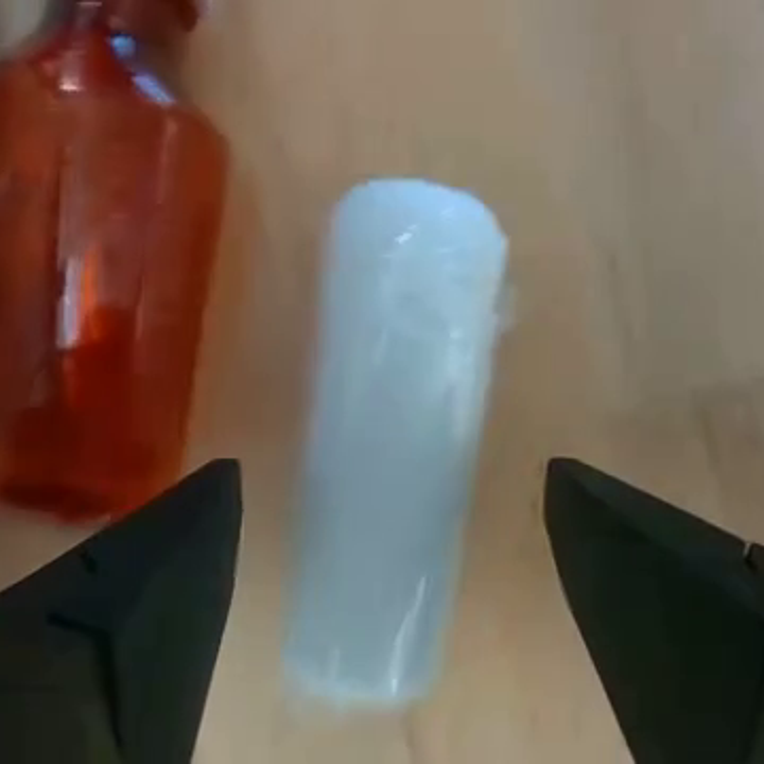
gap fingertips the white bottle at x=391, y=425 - 0.5 in
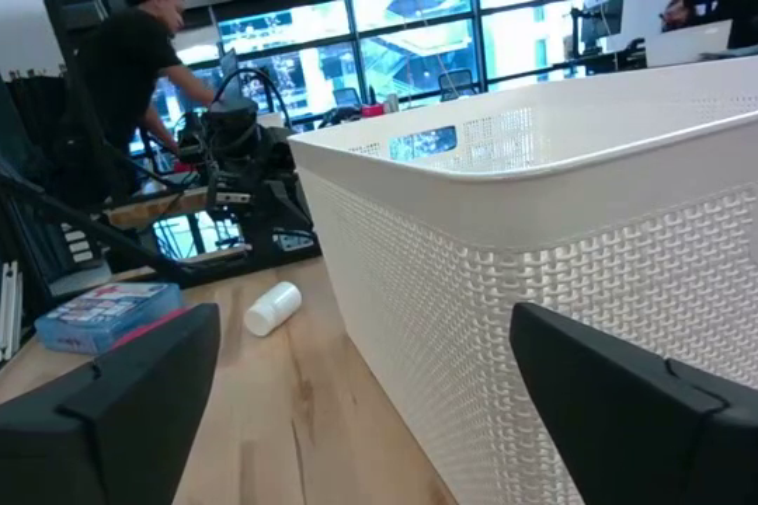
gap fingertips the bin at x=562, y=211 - 2.7 in
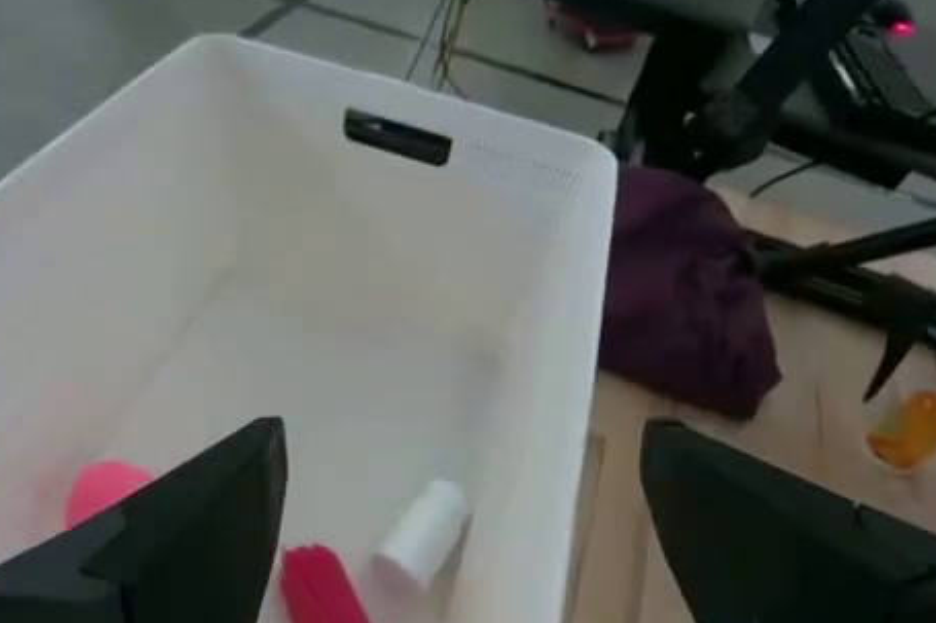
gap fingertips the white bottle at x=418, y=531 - 14.3 in
